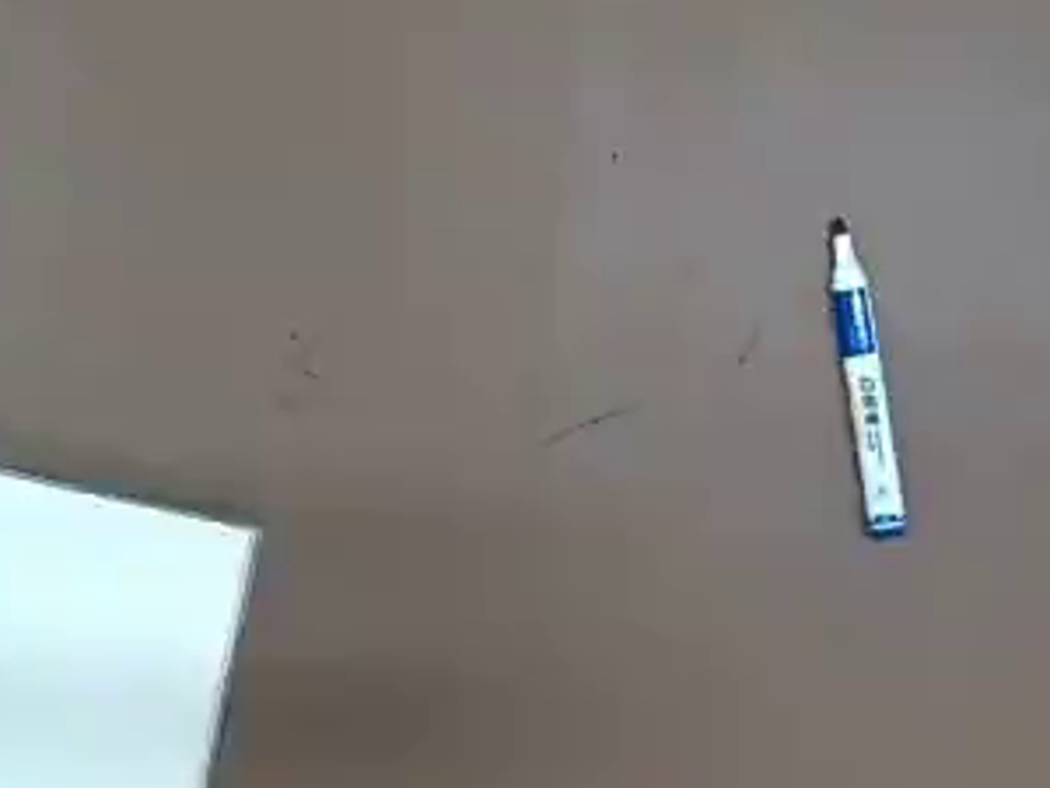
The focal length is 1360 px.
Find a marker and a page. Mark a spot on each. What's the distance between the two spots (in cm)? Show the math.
Marker: at (848, 285), depth ≈ 57.3 cm
Page: at (61, 653), depth ≈ 57.6 cm
Difference across the image ≈ 36.9 cm
Depth difference = 57.6 − 57.3 = 0.3 cm
Distance = √(difference across the image² + depth difference²) = √(36.9² + 0.3²) = 36.9 cm
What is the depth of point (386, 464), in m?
0.584
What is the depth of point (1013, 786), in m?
0.605
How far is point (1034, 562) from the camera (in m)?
0.596
